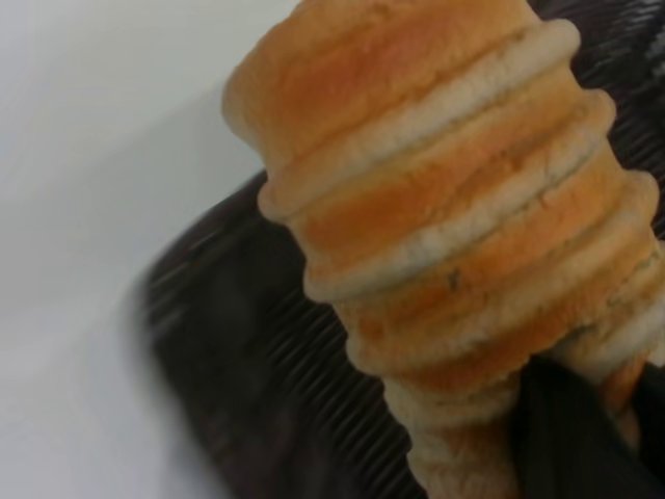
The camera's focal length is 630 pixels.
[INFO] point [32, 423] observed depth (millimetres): 288
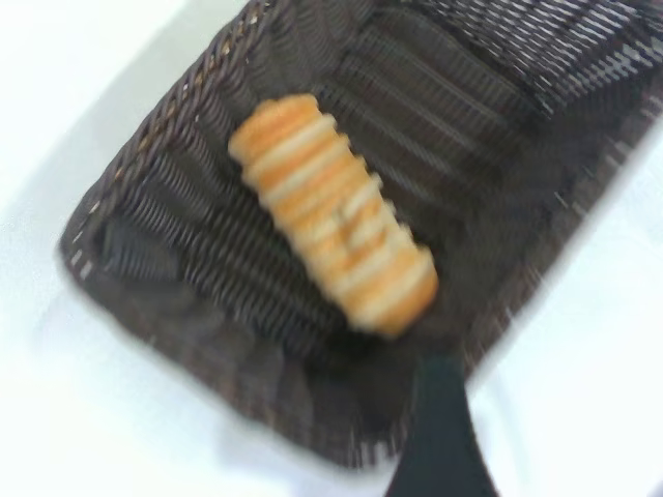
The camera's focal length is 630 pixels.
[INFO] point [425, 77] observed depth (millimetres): 432
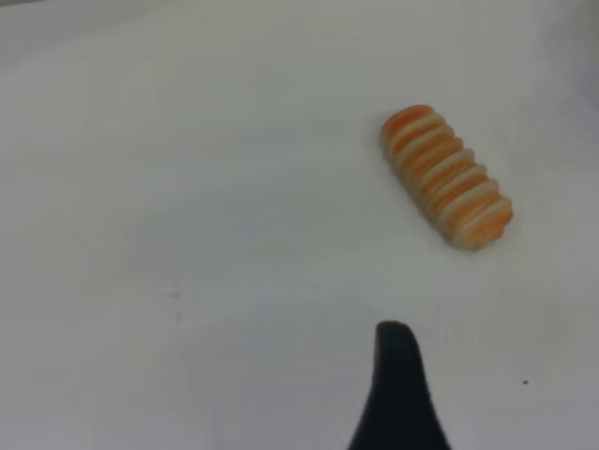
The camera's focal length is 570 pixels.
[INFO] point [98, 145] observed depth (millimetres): 563
